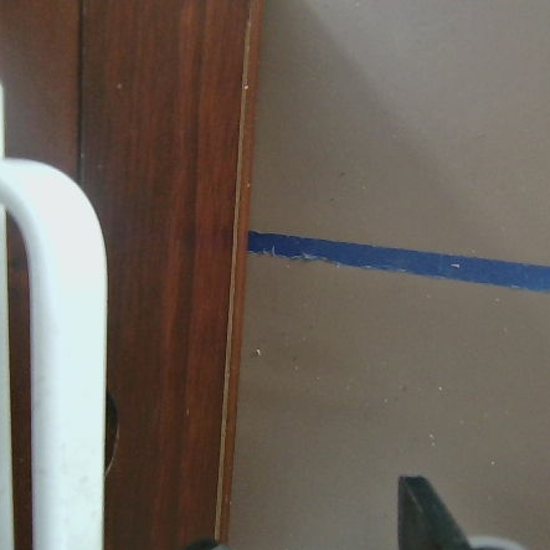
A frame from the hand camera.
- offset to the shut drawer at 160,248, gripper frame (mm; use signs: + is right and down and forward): -47, -71, 42
